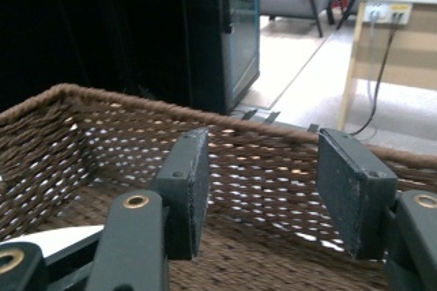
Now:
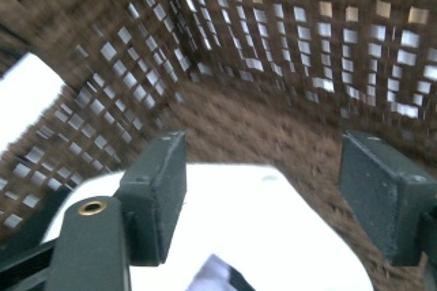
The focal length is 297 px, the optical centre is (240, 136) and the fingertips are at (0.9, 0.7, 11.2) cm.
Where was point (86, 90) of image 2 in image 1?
[15, 188]
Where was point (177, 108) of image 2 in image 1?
[73, 202]
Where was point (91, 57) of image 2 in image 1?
[23, 168]
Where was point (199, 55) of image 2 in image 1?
[93, 170]
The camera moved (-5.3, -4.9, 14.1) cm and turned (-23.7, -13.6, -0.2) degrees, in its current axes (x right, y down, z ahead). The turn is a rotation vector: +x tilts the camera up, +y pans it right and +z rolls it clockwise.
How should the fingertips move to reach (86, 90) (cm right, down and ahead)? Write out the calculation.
Match in image 1: (15, 188)
Lens distortion: small
Without the rotation = (15, 188) rotated by (23.7, 13.6, 0.2) degrees = (109, 63)
Disparity in y = 63 - 90 = -27 px
Pixels from centre = 63 - 136 = -73 px
Depth = (focal length * move down - pixels from centre * move ahead) / disparity = (297 * (-4.9) - (-73) * 14.1) / (-27) = (-1455.3 - (-1029.3)) / (-27) = -426 / (-27) = 15.8 cm
Right of the camera = (x - centre x) * depth / focal length = (86 - 240) * 15.8 / 297 = -8.2 cm
Down from the camera = (y - centre y) * depth / focal length = (90 - 136) * 15.8 / 297 = -2.4 cm
From the fingertips = (right, down, depth) - fingertips = (-8.2, -2.4, 15.8) - (0.9, 0.7, 11.2) = (-9.1, -3.1, 4.6) cm
Would the fingertips close on that exact spot? no
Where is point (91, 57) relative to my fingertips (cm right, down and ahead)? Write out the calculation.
Match in image 1: (23, 168)
Lens distortion: small, but the parallax is too slight for a reliable depth
Estimated depth ~ 14.7 cm
Right of the camera = (x - centre x) * depth / focal length = (91 - 240) * 14.7 / 297 = -7.4 cm
Down from the camera = (y - centre y) * depth / focal length = (57 - 136) * 14.7 / 297 = -3.9 cm
From the fingertips = (right, down, depth) - fingertips = (-7.4, -3.9, 14.7) - (0.9, 0.7, 11.2) = (-8.3, -4.6, 3.5) cm
Would the fingertips close on that exact spot? no
